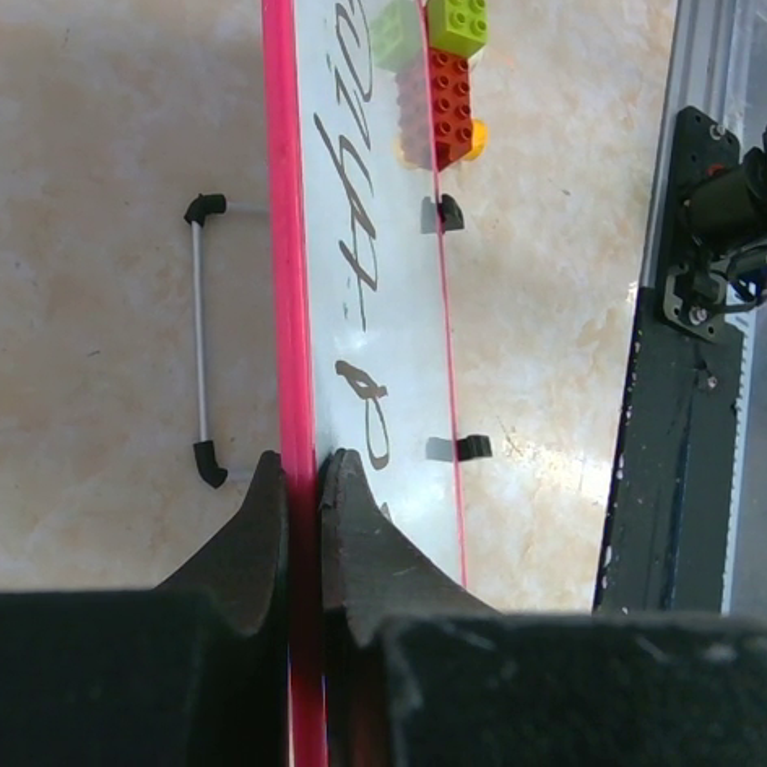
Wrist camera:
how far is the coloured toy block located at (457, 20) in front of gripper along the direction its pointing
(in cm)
About 36.7 cm.
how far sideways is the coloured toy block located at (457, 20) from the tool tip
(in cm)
8.8 cm to the right.
